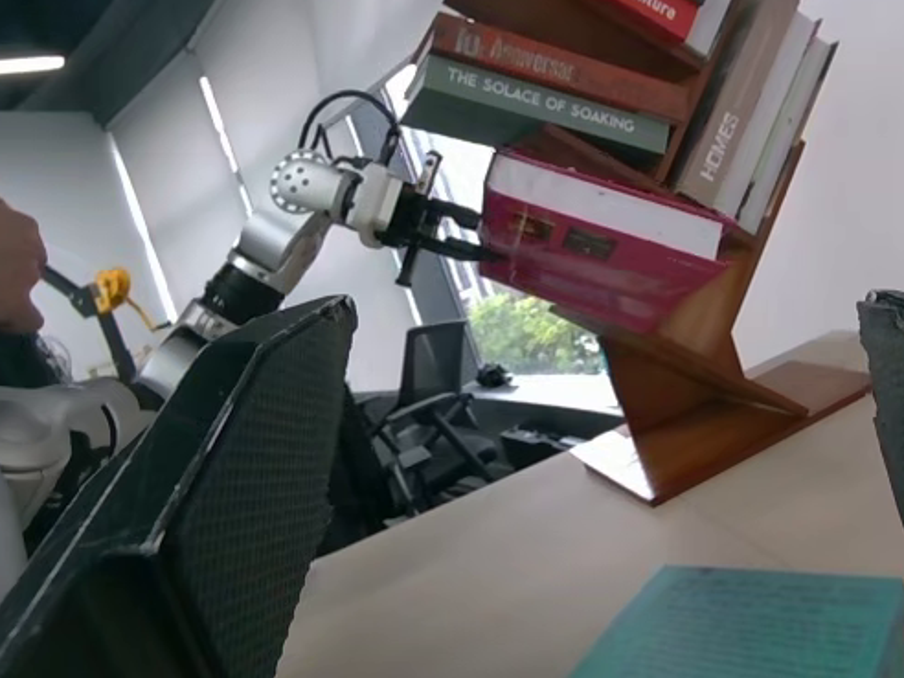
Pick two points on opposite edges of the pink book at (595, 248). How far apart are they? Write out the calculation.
Actual size ≈ 16.6 cm
Edge pixels: (483, 214), (706, 282)
Size in the image = √((706 - 483)² + (282 - 214)²) = 233 px
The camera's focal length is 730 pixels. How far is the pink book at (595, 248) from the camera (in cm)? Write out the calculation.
Distance from the camera = focal length · actual size / size in the image = 730 · 16.6 / 233 = 52.0 cm
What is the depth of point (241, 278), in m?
0.586
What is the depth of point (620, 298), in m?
0.573
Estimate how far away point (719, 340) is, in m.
0.696
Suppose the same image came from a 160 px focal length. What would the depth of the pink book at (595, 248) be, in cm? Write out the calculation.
Distance from the camera = focal length · actual size / size in the image = 160 · 16.6 / 233 = 11.4 cm
